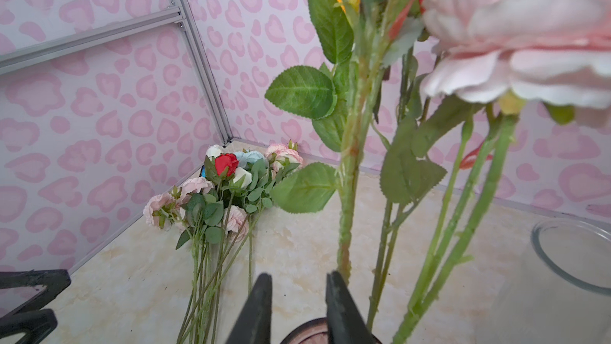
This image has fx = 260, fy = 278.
As shown by the wrist cam, the gripper reaches the pale pink flower at pixel <546, 18> in aim by moving up.
Moving straight along its axis, the tool tip reaches the level of the pale pink flower at pixel <546, 18> after 6mm.
To be level with the vase at pixel <577, 276>, the gripper must still advance 74mm.
The lateral correction needed for the vase at pixel <577, 276> is to the right.
